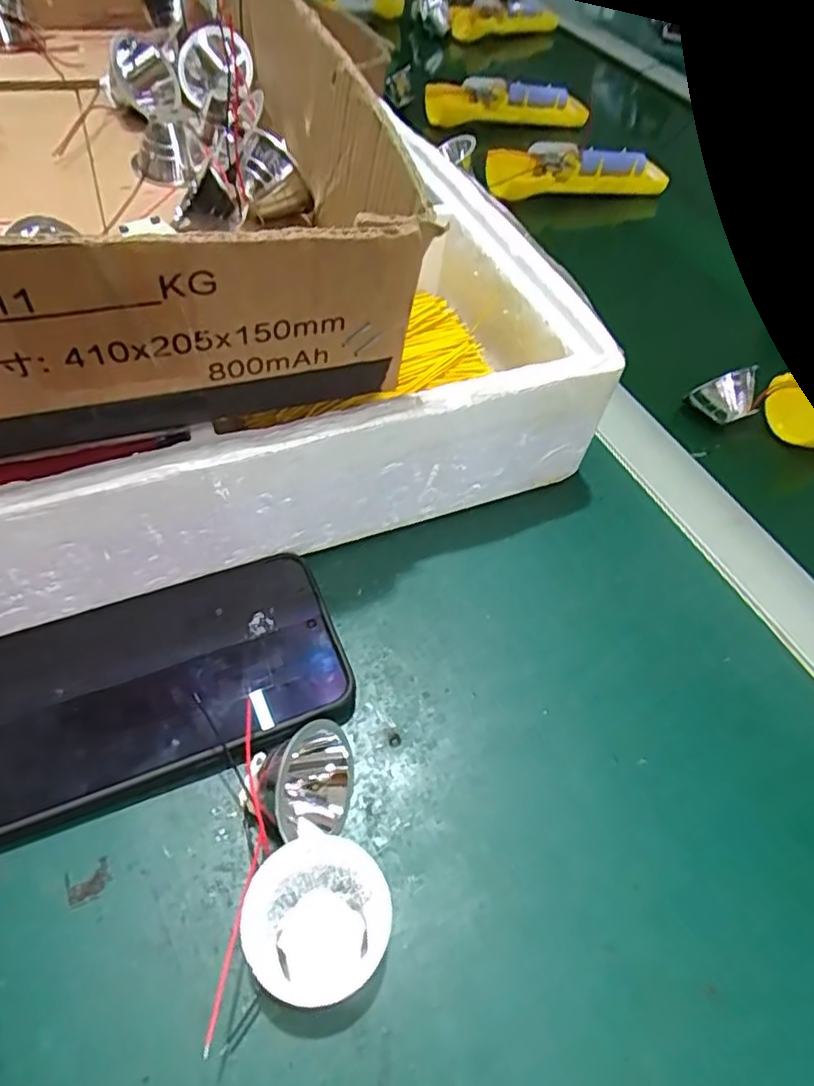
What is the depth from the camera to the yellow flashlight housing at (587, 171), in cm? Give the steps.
Opposite edges: (484, 177), (664, 171)
Actual size across the line of sight ~ 15.4 cm
Size in pixels = sqrt((664 - 484)**2 + (177 - 171)**2) = 180 px
Focal length ~ 650 px
Depth = focal length * actual size / size in pixels = 650 * 15.4 / 180 = 55.6 cm
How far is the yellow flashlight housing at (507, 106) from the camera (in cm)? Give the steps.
Opposite edges: (423, 102), (583, 103)
Actual size across the line of sight ~ 15.6 cm
Size in pixels = sqrt((583 - 423)**2 + (103 - 102)**2) = 160 px
Depth = focal length * actual size / size in pixels = 650 * 15.6 / 160 = 63.4 cm
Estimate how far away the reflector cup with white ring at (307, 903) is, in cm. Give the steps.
Opposite edges: (305, 821), (305, 1009)
Actual size across the line of sight ~ 6.1 cm
Size in pixels = 1009 - 821 = 188 px
Depth = focal length * actual size / size in pixels = 650 * 6.1 / 188 = 21.1 cm
